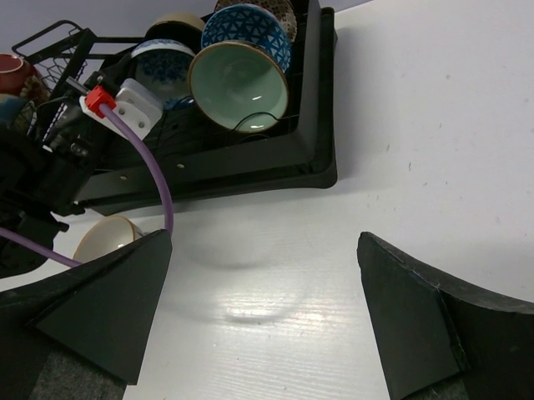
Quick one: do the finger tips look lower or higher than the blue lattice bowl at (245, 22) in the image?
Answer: The finger tips are lower in the image.
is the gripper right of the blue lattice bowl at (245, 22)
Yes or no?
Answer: Yes
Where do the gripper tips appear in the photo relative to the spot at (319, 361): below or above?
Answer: In the photo, the gripper tips are above the spot at (319, 361).
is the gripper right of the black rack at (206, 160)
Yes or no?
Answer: Yes
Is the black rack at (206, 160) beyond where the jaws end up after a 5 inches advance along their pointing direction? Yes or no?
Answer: Yes
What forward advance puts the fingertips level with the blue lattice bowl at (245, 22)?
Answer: It's 0.327 metres.
